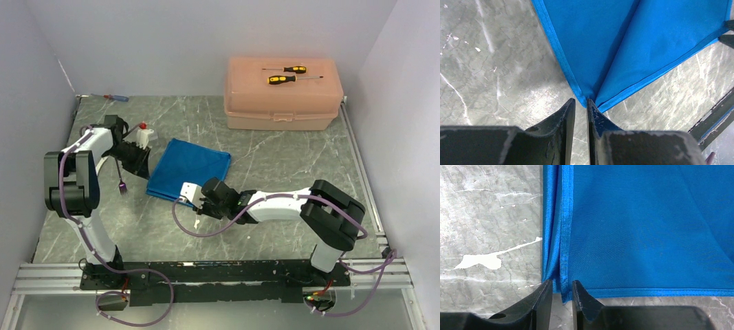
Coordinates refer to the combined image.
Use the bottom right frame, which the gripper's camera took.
Query: Should the TCP slide left or right to align with the napkin at (646, 226)?
Result: Right.
Query: In the approach direction, what's the distance between the fingertips and the napkin at (646, 226)? A rough figure will do.
Result: Approximately 6 cm.
